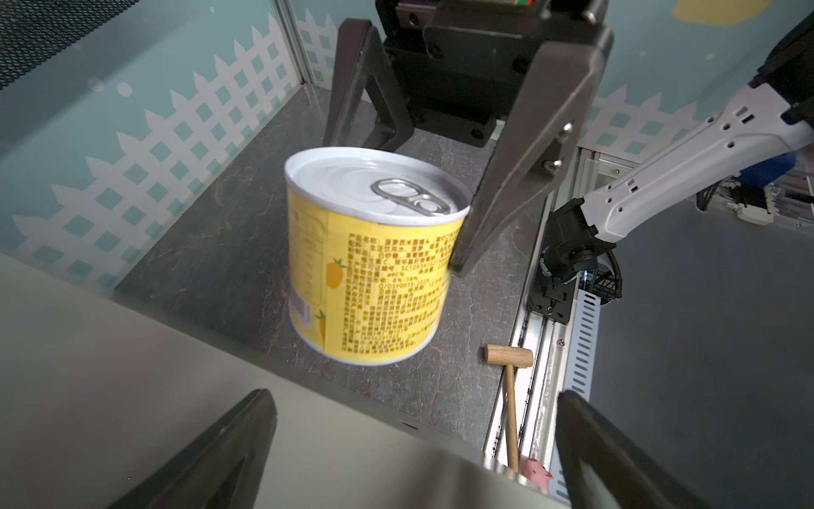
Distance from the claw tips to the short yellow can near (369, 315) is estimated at 3 cm.
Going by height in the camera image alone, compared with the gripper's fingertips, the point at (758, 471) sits lower.
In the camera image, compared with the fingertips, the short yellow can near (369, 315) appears higher.
